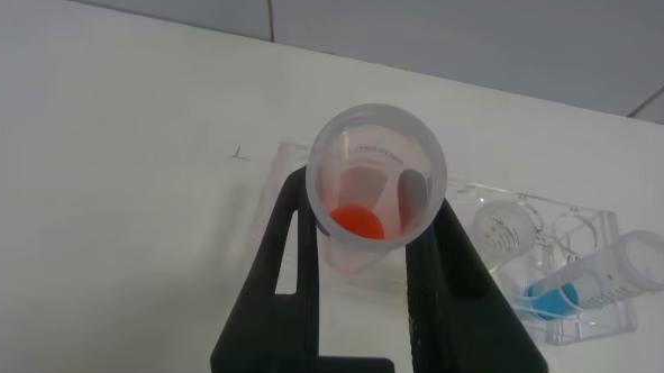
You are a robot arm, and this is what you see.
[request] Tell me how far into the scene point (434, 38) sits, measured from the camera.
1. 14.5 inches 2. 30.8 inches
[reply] 1. 14.5 inches
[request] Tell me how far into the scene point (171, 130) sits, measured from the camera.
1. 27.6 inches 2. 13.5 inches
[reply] 2. 13.5 inches
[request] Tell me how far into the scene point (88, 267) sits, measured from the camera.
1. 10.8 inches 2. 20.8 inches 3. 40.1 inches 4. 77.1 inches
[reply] 1. 10.8 inches
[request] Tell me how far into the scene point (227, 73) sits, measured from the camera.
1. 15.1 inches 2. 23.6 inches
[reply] 1. 15.1 inches
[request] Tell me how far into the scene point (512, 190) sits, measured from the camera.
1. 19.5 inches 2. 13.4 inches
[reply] 2. 13.4 inches
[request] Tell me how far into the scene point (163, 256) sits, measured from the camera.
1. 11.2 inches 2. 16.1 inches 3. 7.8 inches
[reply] 1. 11.2 inches
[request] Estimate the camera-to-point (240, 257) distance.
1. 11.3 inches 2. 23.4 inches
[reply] 1. 11.3 inches
